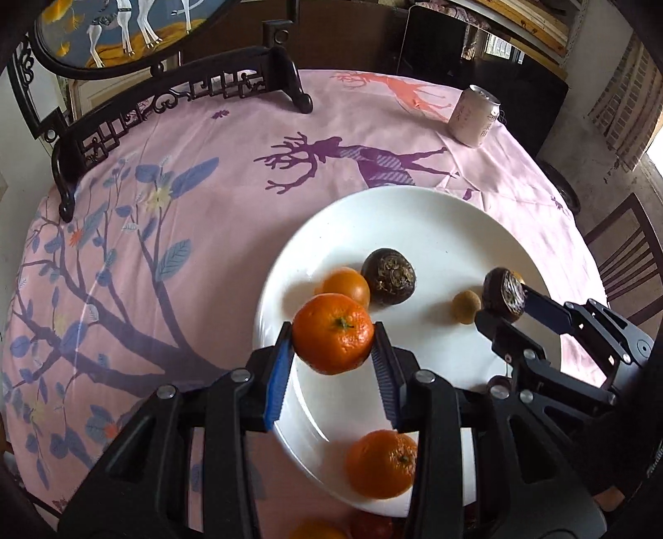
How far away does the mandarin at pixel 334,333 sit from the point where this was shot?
0.103 m.
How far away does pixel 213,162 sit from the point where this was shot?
0.243 m.
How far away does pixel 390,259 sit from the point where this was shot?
0.174 m.
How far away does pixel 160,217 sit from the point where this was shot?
0.205 m.
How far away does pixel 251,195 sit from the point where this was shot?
0.222 m.
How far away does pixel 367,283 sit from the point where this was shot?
0.163 m.
